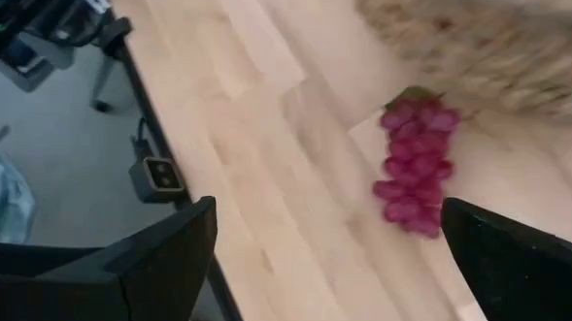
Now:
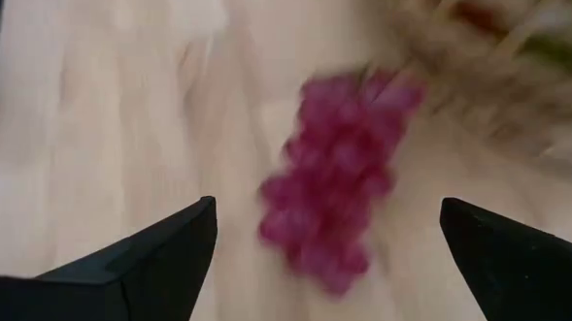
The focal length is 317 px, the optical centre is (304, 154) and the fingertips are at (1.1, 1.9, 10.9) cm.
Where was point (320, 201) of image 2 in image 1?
[414, 193]
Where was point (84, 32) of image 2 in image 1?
[212, 108]
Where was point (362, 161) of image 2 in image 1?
[432, 166]
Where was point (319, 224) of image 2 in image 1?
[416, 207]
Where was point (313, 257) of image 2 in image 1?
[417, 224]
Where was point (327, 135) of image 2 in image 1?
[407, 153]
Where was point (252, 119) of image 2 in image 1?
[347, 140]
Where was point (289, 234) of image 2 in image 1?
[401, 215]
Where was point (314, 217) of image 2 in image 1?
[413, 204]
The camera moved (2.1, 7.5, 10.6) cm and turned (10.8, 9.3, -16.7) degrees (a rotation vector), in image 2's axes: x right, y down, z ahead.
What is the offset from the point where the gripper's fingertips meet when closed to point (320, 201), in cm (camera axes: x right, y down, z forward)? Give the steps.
Match in image 1: (414, 193)
Lens distortion: small
Corrected for the turn = (414, 193) rotated by (-10.8, -9.3, 16.7) degrees = (339, 276)
Shift in y = 276 - 201 = 75 px
Pixels from centre = 276 - 154 = 122 px
Depth = (focal length × move down - pixels from centre × move ahead) / shift = (317 × 7.5 - 122 × 10.6) / 75 = (2377.5 - 1293.2) / 75 = 1084.3 / 75 = 14.5 cm
Right of the camera = (x - centre x) × depth / focal length = (320 - 304) × 14.5 / 317 = 0.7 cm
Down from the camera = (y - centre y) × depth / focal length = (201 - 154) × 14.5 / 317 = 2.1 cm
From the fingertips = (right, down, depth) - fingertips = (0.7, 2.1, 14.5) - (1.1, 1.9, 10.9) = (-0.4, 0.2, 3.6) cm
Between the fingers? no
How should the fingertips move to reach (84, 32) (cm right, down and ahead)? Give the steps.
Match in image 1: (212, 108)
Lens distortion: small
Corrected for the turn = (212, 108) rotated by (-10.8, -9.3, 16.7) degrees = (165, 133)
Shift in y = 133 - 32 = 101 px
Pixels from centre = 133 - 154 = -21 px
Depth = (focal length × move down - pixels from centre × move ahead) / shift = (317 × 7.5 - (-21) × 10.6) / 101 = (2377.5 - (-222.6)) / 101 = 2600.1 / 101 = 25.7 cm
Right of the camera ≈ -18.1 cm
Down from the camera ≈ -10.1 cm
From the fingertips = (right, down, depth) - fingertips = (-18.1, -10.1, 25.7) - (1.1, 1.9, 10.9) = (-19.2, -12.0, 14.8) cm
Between the fingers? no
